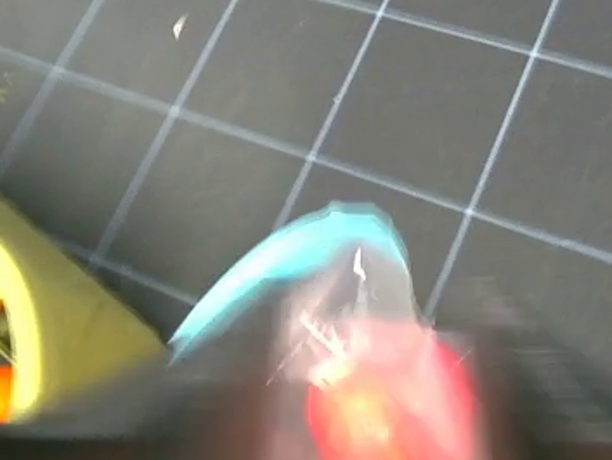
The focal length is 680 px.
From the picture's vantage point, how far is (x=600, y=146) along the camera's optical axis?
1.206 feet

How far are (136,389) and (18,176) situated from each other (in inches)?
17.00

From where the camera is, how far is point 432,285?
0.374 meters

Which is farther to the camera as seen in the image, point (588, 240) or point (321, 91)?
point (321, 91)

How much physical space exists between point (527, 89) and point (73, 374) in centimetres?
28.6

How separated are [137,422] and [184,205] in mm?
367

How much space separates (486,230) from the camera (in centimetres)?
37.3

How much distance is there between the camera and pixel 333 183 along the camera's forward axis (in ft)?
1.344

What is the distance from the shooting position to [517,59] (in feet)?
1.305

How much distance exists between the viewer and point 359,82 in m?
0.425

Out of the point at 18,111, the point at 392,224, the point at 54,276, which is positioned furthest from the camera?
the point at 18,111

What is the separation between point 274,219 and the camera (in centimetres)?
41.4

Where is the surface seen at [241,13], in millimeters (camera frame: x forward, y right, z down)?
(468, -43, -148)

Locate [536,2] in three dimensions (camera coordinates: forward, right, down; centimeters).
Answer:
(40.5, 14.3, -14.1)

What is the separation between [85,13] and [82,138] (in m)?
0.101

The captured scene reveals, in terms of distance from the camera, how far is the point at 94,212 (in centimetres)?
45.3

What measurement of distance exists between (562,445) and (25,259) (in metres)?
0.239

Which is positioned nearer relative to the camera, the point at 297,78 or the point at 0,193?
the point at 297,78

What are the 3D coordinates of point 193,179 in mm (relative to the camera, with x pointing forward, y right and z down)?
(439, -70, -32)

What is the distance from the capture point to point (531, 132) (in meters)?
0.382

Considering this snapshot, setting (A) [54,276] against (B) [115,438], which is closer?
(B) [115,438]

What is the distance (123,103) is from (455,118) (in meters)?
0.225

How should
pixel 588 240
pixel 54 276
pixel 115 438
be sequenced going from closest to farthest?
pixel 115 438, pixel 54 276, pixel 588 240
